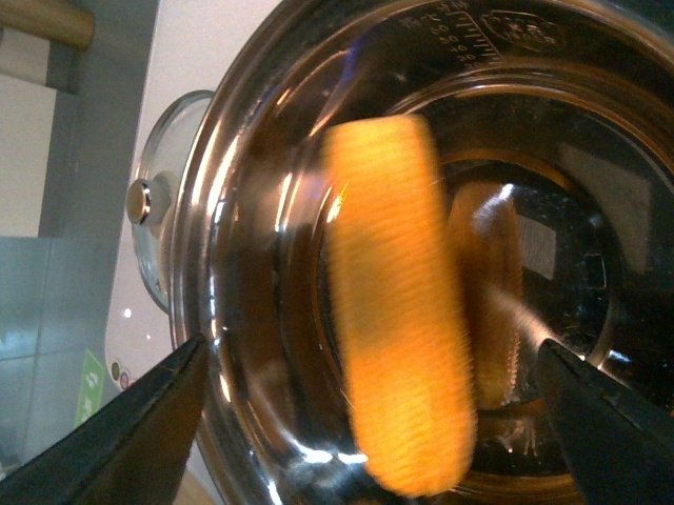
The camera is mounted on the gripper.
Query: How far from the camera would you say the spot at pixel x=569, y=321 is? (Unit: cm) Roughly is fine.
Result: Depth: 19 cm.
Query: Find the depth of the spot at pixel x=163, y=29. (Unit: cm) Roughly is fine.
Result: Roughly 49 cm from the viewpoint.
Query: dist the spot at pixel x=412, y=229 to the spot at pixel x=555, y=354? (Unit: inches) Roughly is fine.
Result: Looks like 3 in.
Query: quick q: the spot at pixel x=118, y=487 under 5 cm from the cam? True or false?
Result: False.
